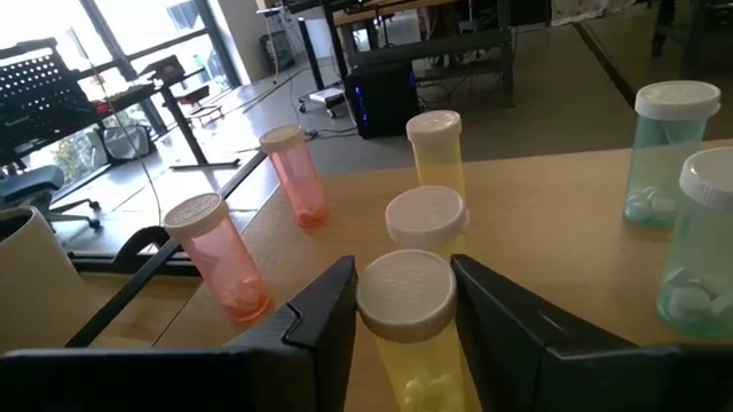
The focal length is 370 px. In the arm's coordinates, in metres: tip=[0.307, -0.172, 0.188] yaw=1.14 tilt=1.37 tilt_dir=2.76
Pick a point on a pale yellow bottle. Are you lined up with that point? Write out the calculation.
Pale yellow bottle: at (406, 290)
Going straight down, the gripper lands at: (409, 269)
Error right in the picture ≈ -0.002 m
Error up in the picture ≈ -0.013 m
Picture right, in the arm's axes = (cos(yaw), sin(yaw)) = (cos(1.14), sin(1.14)) = (0.418, 0.909)
Picture up, in the arm's axes = (-sin(yaw), cos(yaw)) = (-0.909, 0.418)
Move = error right · picture right + error up · picture up = -0.002 · (0.418, 0.909) + (-0.013) · (-0.909, 0.418) = (0.011, -0.007) m
Goal = tip + move = (0.307, -0.172) + (0.011, -0.007) = (0.318, -0.179) m
Length of the move = √(0.011² + (-0.007)²) = 0.013 m
Lined up (within 0.02 m)? 0.013 < 0.02, so yes
